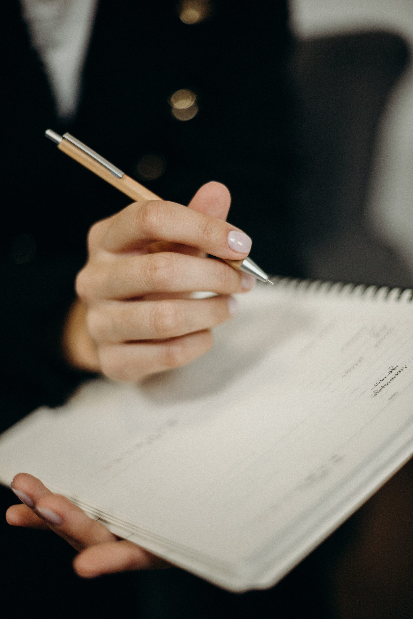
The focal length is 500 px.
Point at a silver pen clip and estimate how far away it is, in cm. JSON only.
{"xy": [84, 150], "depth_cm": 25.3}
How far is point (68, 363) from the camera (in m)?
0.334
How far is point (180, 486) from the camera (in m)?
0.216
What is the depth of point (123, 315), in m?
0.257
